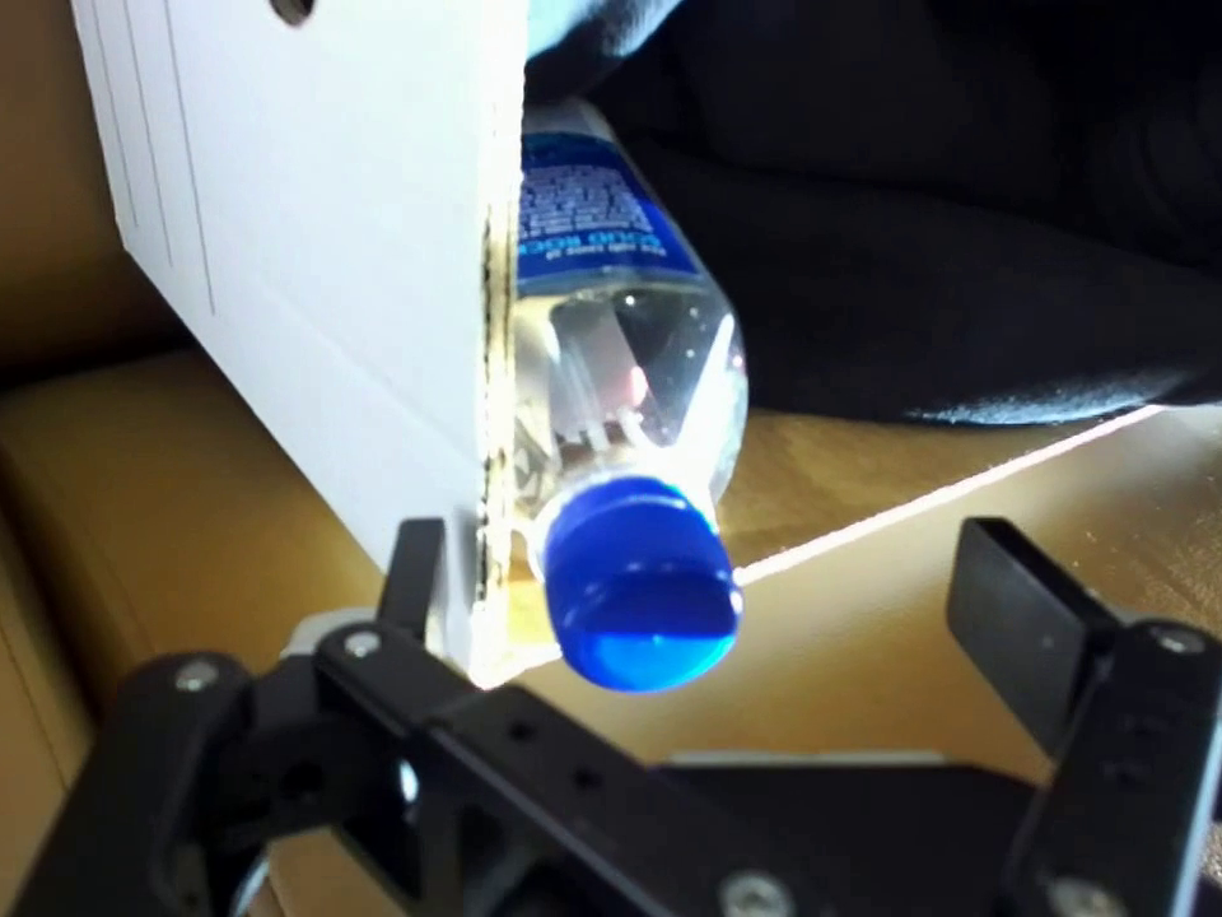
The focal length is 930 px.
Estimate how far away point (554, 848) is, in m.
0.079
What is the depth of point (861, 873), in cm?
8.2
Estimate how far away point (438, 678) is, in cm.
10.6
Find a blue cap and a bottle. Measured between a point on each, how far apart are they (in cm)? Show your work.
Blue cap: pixel (646, 603), depth: about 14.3 cm
Bottle: pixel (629, 348), depth: about 17.7 cm
Offset in the image plane: about 4.3 cm
Depth offset = 17.7 - 14.3 = 3.4 cm
Distance = sqrt(offset in the image plane^2 + depth offset^2) = sqrt(4.3^2 + 3.4^2) = 5.5 cm
